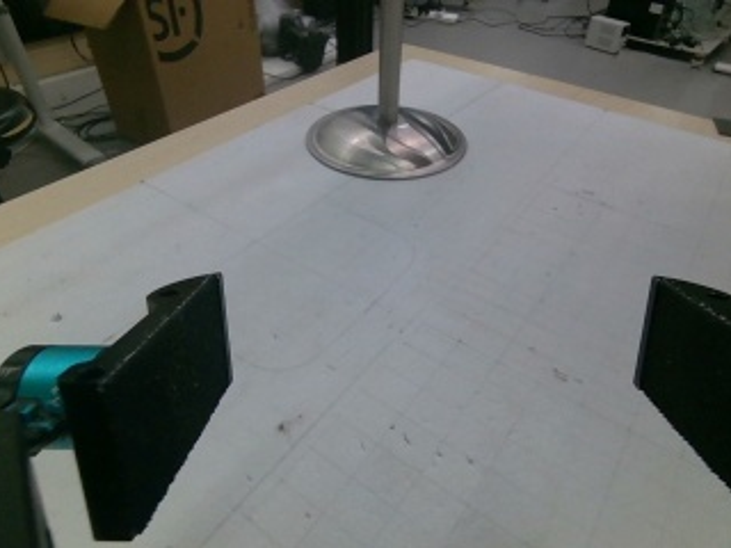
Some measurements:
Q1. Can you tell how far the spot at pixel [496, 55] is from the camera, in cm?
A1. The camera is 280.4 centimetres from the spot at pixel [496, 55].

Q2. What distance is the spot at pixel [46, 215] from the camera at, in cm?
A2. The depth is 37.5 centimetres.

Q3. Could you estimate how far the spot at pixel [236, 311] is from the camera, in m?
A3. Around 0.298 metres.

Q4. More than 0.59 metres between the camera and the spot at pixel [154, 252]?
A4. no

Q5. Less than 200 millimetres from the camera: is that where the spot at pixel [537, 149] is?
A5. no

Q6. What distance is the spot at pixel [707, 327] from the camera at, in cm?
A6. Estimated at 7.6 centimetres.

